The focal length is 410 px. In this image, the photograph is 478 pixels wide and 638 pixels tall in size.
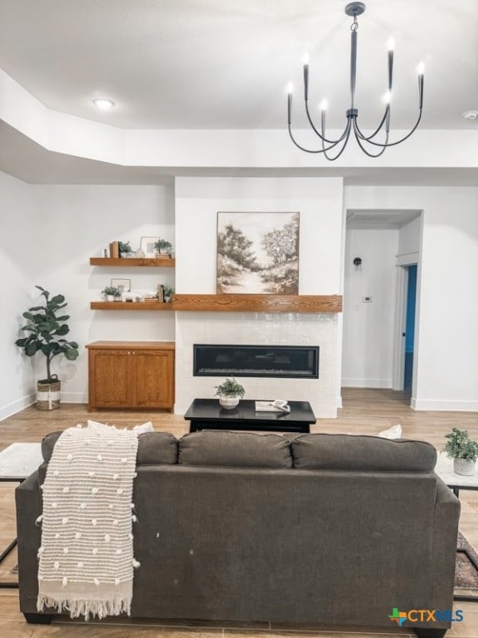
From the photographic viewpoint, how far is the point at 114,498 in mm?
1746

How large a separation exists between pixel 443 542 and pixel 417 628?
45 cm

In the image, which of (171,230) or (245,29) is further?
(171,230)

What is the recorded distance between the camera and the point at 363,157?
14.5ft

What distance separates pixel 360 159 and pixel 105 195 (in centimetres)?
321

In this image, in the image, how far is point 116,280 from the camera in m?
5.48

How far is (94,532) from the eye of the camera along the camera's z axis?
173 centimetres

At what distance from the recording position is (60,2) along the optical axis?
7.84 ft

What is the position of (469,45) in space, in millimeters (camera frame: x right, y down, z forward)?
(1559, -1851, 2779)

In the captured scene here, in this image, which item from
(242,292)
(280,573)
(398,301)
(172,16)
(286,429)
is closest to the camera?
(280,573)

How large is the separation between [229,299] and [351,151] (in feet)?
6.91

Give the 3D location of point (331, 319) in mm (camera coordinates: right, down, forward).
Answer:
(1124, 5, 4988)

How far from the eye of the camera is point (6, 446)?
397cm

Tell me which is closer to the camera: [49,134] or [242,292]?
[49,134]

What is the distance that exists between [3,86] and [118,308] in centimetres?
263

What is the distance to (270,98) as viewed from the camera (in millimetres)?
3613

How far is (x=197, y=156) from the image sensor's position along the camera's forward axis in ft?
14.7

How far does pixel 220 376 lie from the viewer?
5.06 m

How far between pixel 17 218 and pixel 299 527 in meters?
4.96

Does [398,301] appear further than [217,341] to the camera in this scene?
Yes

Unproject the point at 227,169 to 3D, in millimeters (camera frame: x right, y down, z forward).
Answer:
(-124, -1660, 4551)

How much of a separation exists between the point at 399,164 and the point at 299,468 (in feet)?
12.5

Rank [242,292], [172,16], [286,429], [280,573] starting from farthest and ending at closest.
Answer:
[242,292] > [286,429] > [172,16] > [280,573]
